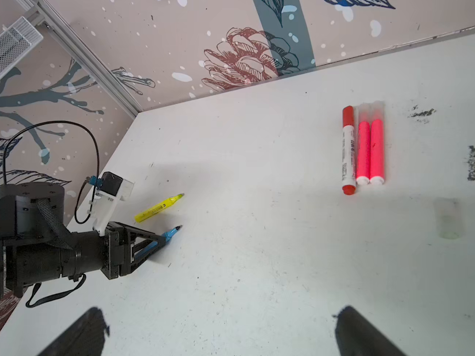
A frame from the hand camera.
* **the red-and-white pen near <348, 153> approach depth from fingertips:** 257 mm
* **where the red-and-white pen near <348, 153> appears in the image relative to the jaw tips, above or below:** above
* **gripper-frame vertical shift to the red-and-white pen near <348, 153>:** 37 mm down
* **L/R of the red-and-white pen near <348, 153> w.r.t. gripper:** right
